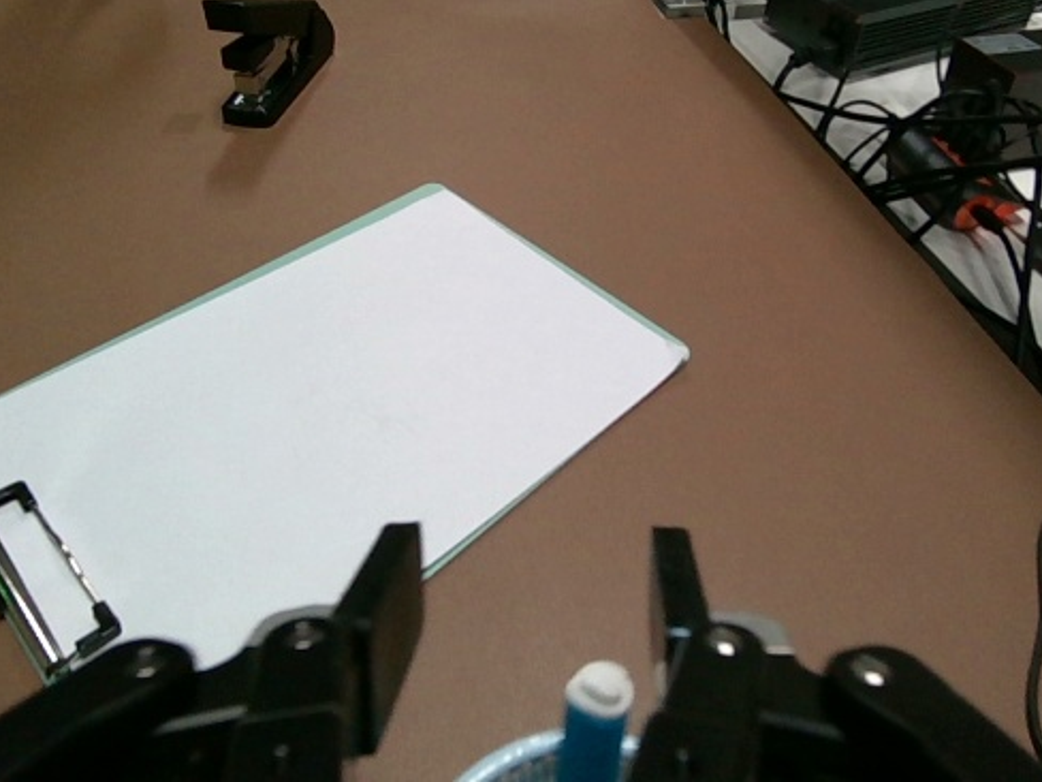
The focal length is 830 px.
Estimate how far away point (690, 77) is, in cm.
69.2
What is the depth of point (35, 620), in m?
0.312
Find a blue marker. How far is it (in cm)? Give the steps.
Pixel: (601, 686)
Endpoints: (567, 719), (624, 726)
Apparent size = √((624 - 567)² + (726 - 719)²) = 57 px
Real size ≈ 1.3 cm
Depth = focal length · real size / apparent size = 830 · 1.3 / 57 = 18.9 cm
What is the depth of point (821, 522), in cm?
37.3
